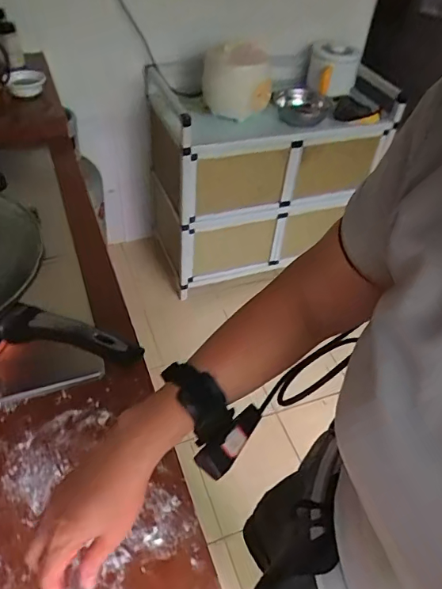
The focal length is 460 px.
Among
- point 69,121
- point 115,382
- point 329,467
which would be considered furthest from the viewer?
point 69,121

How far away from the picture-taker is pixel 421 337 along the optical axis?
22.6cm

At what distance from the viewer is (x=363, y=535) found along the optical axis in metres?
0.31

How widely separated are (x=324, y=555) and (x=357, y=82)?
176.5cm

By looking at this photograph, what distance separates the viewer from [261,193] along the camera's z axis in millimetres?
1616

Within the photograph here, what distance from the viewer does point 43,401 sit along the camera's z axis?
0.64 m

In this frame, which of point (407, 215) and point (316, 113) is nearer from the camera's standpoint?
point (407, 215)

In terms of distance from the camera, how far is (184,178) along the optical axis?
143.1 cm

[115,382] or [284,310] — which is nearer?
[284,310]

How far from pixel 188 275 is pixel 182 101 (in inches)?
24.09

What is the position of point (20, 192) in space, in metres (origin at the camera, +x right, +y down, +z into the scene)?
(-0.562, -0.286, 1.300)

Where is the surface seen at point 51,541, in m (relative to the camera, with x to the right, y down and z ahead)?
(-0.133, 0.193, 0.363)

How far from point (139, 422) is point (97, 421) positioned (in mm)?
256

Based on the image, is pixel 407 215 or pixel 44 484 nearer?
pixel 407 215

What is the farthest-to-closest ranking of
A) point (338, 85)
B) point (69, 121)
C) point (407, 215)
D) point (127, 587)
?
point (338, 85), point (69, 121), point (127, 587), point (407, 215)

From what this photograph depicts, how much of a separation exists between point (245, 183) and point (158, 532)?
1.23 metres

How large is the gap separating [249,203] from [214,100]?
375 mm

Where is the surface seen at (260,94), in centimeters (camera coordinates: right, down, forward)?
(12.4, -63.2, 146.2)

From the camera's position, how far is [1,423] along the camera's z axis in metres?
0.62

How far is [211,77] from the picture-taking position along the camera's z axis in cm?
138.4

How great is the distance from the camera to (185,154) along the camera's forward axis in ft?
4.53

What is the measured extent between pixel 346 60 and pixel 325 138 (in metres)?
0.36

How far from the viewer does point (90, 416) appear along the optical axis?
0.63 metres
